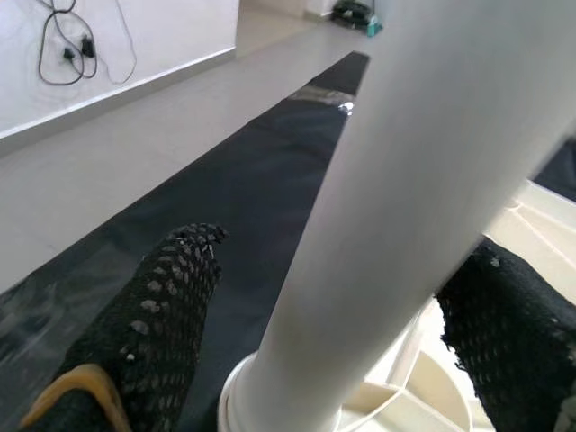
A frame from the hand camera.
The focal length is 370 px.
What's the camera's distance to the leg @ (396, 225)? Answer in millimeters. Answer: Roughly 71 millimetres.
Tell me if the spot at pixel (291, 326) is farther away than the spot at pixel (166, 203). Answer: No.
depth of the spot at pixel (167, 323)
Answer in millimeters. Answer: Roughly 66 millimetres.
